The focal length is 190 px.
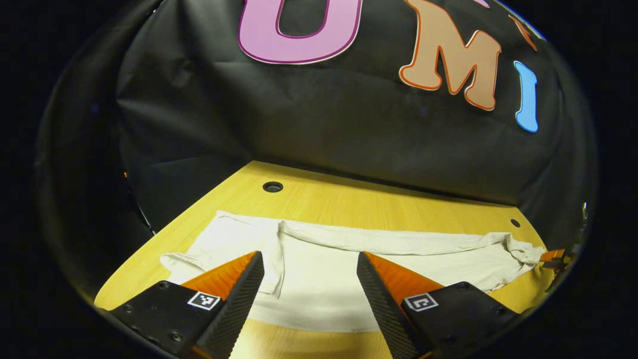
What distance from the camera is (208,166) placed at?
53.6 centimetres

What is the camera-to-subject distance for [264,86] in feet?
1.223

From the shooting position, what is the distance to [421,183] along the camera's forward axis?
481 millimetres

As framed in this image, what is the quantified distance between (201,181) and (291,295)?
20.07 inches

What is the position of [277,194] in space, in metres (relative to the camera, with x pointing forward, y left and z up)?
(0.461, 0.102, -0.043)

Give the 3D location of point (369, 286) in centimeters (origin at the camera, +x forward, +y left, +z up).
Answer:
(10.8, -3.5, -8.3)

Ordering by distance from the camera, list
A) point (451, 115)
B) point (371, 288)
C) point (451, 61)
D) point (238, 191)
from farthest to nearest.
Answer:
point (238, 191)
point (451, 115)
point (451, 61)
point (371, 288)

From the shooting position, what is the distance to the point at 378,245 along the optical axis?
0.320m

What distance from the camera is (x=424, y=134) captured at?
1.262ft

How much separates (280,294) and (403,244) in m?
0.247

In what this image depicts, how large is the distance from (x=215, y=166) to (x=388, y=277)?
59.8cm

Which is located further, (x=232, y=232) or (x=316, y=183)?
(x=316, y=183)

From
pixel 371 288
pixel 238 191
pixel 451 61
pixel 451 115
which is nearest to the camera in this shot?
pixel 371 288

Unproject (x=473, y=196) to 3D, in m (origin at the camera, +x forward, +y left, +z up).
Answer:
(0.472, -0.504, -0.067)

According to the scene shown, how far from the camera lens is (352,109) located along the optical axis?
380mm

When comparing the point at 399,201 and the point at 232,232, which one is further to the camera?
the point at 399,201

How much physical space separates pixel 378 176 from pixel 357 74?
0.301 m

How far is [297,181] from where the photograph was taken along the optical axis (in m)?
0.526

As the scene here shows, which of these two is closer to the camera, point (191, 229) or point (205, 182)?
point (191, 229)

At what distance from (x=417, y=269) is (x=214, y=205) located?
0.449 meters

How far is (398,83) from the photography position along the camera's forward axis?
319 millimetres

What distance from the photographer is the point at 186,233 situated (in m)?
0.292

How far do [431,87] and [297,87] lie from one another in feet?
0.949
